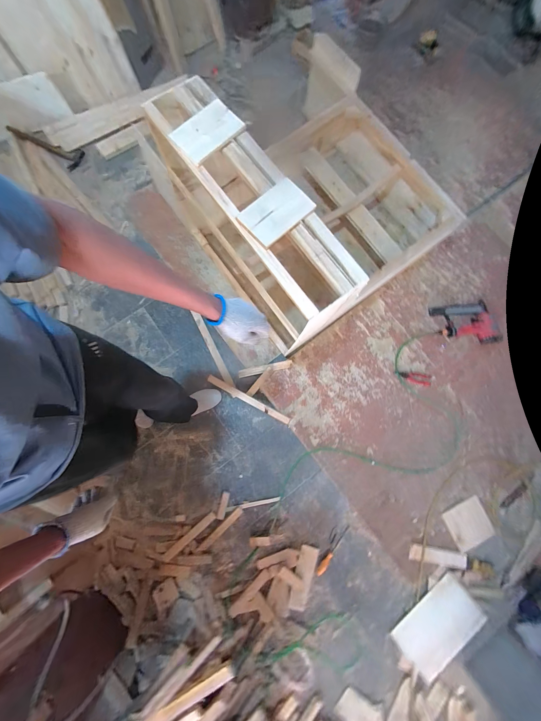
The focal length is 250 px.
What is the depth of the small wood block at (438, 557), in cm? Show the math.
Opposite edges: (409, 552), (467, 564)
Physical span ≈ 27.3 cm
Span in the image = √((467 - 409)² + (564 - 552)²) = 59 px
Distance from the camera = focal length · physical span / span in the image = 250 · 27.3 / 59 = 115.7 cm
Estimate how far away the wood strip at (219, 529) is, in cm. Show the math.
Opposite edges: (241, 508), (198, 552)
Physical span ≈ 28.2 cm
Span in the image = √((241 - 198)² + (552 - 508)²) = 62 px
Distance from the camera = focal length · physical span / span in the image = 250 · 28.2 / 62 = 113.7 cm
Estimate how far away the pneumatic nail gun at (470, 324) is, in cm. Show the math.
Opposite edges: (428, 309), (502, 339)
Physical span ≈ 40.1 cm
Span in the image = √((502 - 428)² + (339 - 309)²) = 80 px
Distance from the camera = focal length · physical span / span in the image = 250 · 40.1 / 80 = 125.3 cm
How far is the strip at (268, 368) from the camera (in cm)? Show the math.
Opposite edges: (238, 376), (292, 363)
Physical span ≈ 27.6 cm
Span in the image = √((292 - 238)² + (376 - 363)²) = 56 px
Distance from the camera = focal length · physical span / span in the image = 250 · 27.6 / 56 = 123.2 cm
